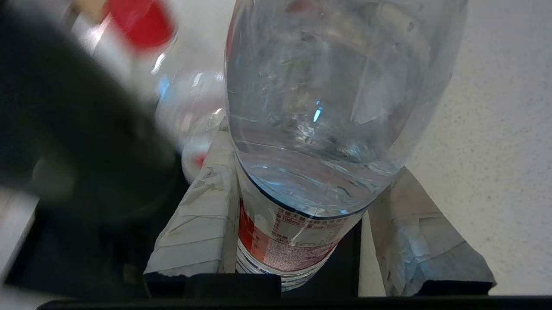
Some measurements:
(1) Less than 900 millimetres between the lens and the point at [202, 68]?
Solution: yep
